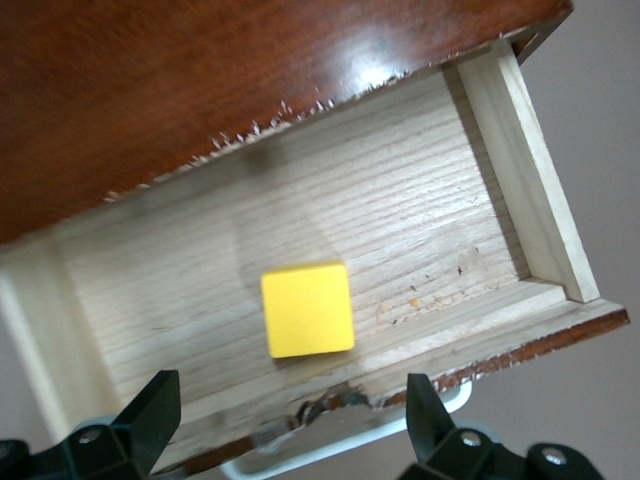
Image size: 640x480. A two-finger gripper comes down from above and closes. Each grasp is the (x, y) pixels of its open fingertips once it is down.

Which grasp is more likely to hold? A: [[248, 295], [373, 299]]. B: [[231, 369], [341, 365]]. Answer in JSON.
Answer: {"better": "A", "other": "slips"}

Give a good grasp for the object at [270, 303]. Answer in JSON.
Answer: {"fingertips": [[255, 308], [366, 294]]}

